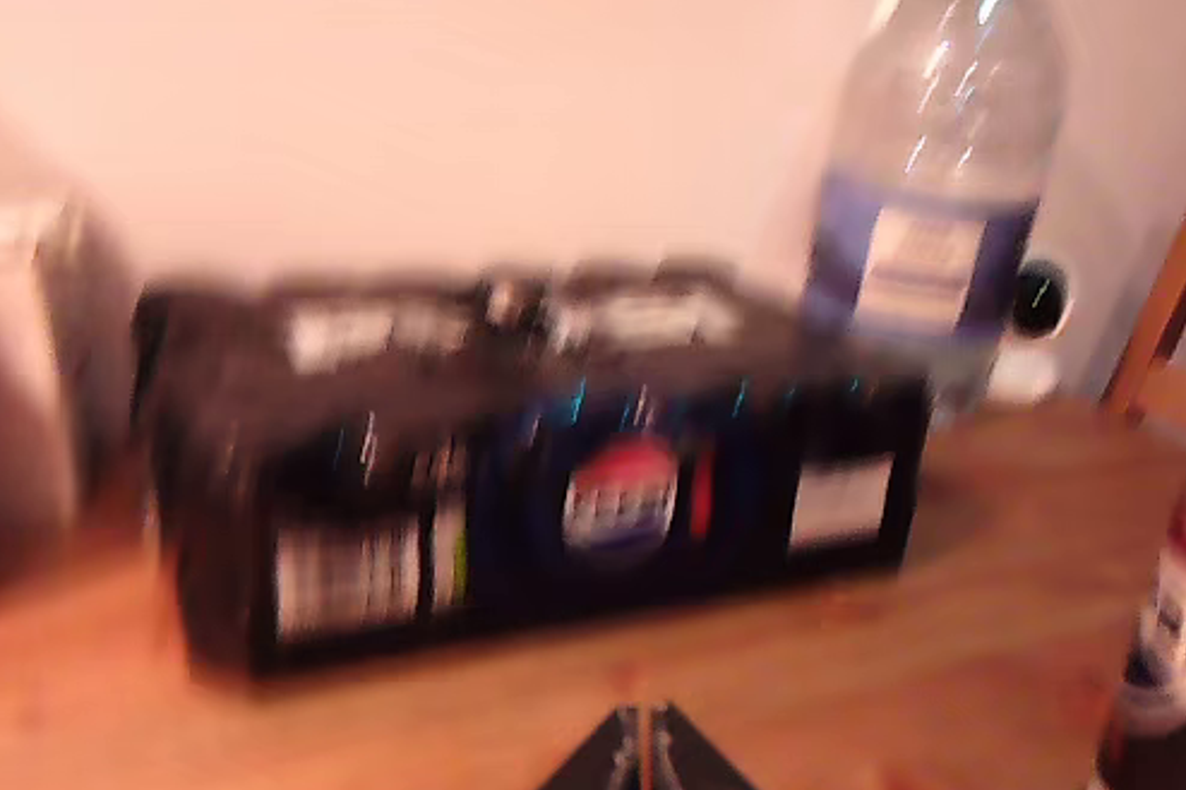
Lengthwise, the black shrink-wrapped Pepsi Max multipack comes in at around 38.3 centimeters.
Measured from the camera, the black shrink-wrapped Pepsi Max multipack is 45.3 centimeters away.
